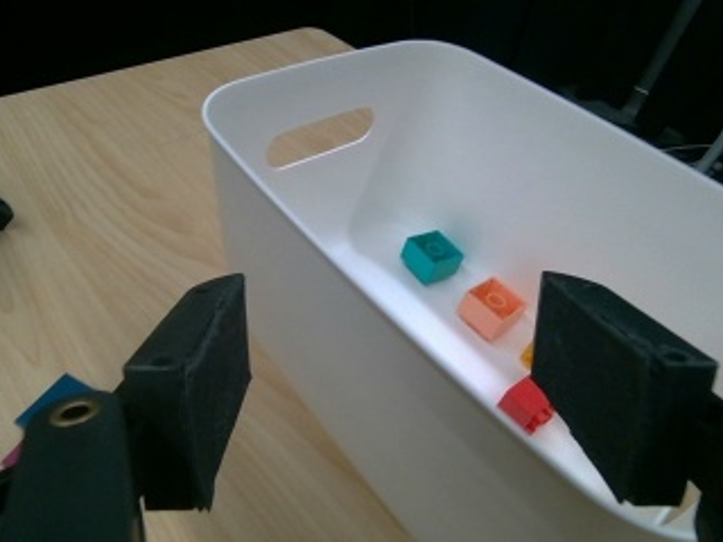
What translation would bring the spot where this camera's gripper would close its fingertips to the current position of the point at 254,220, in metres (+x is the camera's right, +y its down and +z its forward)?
(-0.052, -0.031, 0.098)

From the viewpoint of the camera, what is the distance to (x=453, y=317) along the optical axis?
0.343 metres

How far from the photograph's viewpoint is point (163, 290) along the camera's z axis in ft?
1.087

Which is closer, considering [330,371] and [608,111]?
[330,371]

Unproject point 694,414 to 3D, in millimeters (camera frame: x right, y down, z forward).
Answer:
(47, 20, 69)

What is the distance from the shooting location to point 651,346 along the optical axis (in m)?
0.071

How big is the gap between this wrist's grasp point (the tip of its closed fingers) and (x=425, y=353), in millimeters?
41

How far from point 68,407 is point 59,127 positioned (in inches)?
18.52

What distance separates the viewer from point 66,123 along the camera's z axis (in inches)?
17.56

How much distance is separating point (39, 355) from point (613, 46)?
2.205m

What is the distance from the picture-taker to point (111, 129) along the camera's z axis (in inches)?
17.65

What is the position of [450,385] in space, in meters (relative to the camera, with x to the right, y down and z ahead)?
(0.026, 0.034, 0.146)

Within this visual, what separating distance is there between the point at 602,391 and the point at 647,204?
0.216m

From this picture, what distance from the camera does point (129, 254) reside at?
0.349 m

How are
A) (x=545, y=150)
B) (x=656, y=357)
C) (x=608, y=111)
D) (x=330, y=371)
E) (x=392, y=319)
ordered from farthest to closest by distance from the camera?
(x=608, y=111)
(x=545, y=150)
(x=330, y=371)
(x=392, y=319)
(x=656, y=357)

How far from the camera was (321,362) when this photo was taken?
0.225 meters

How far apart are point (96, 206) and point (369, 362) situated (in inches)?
11.80

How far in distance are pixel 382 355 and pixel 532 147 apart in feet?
0.614

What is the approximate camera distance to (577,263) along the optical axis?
0.990ft

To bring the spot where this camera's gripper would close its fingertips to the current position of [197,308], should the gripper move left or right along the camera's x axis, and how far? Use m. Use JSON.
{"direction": "left", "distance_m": 0.034}

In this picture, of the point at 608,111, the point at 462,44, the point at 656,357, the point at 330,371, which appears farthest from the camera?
the point at 608,111

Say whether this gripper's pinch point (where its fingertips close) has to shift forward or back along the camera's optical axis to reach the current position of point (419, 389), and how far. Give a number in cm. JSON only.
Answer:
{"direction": "forward", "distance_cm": 4.9}

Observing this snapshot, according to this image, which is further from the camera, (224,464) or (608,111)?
(608,111)

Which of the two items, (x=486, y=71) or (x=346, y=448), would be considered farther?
(x=486, y=71)

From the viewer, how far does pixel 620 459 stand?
76 mm

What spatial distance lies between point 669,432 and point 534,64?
1.827 m

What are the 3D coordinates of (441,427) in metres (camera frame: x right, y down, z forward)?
(0.027, 0.052, 0.163)
